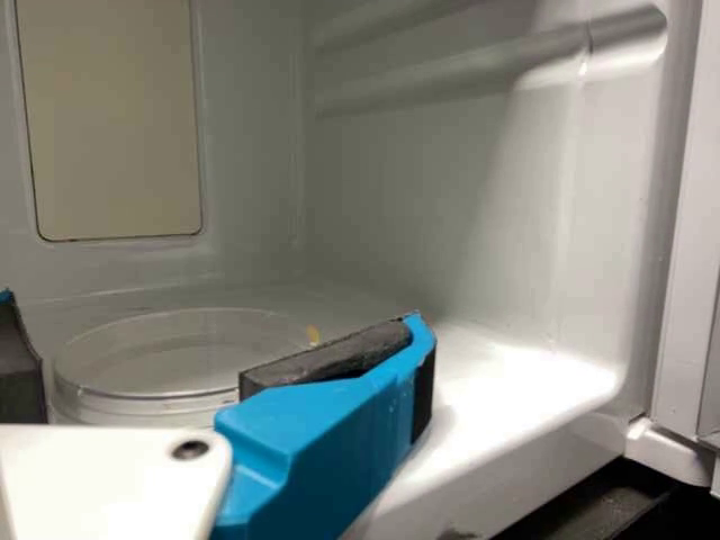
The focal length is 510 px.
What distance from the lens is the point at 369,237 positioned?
0.342 m

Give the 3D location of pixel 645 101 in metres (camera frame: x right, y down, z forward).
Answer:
(0.109, -0.062, 0.192)

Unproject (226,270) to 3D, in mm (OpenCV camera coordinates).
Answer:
(-96, 3, 373)

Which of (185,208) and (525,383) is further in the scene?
(185,208)

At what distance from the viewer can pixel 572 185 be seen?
0.218 m

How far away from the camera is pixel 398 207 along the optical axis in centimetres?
31.5

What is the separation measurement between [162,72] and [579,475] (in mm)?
326

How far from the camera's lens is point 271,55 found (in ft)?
1.199

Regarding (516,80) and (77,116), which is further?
(77,116)

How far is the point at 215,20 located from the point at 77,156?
5.09 inches

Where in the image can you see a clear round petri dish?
(170, 360)

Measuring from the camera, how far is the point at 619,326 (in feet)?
0.682

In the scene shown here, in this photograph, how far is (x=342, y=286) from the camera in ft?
1.208

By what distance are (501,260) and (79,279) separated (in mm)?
256

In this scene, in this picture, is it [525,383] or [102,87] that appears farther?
[102,87]

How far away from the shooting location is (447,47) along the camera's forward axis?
0.271 metres

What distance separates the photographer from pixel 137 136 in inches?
12.89

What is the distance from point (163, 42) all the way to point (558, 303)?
0.288 metres
